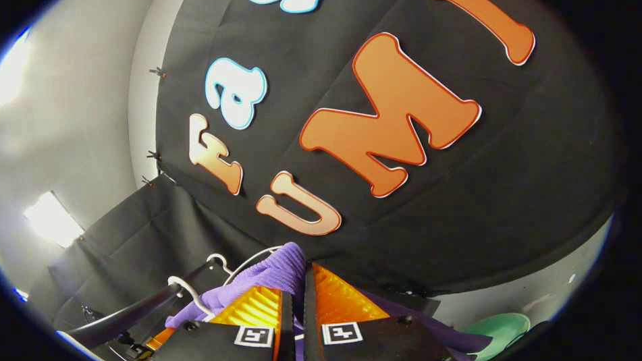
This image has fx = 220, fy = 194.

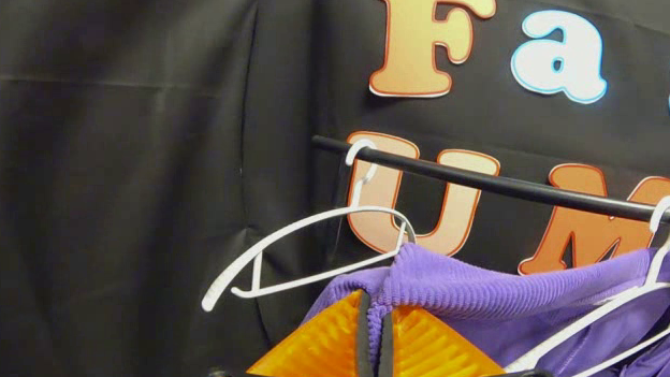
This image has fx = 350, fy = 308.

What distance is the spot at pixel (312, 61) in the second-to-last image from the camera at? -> 40.9 cm
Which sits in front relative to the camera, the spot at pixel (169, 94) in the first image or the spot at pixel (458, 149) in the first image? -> the spot at pixel (458, 149) in the first image
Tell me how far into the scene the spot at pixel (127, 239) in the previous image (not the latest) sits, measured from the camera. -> 51.0 cm
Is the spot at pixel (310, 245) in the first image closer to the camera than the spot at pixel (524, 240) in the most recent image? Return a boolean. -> false
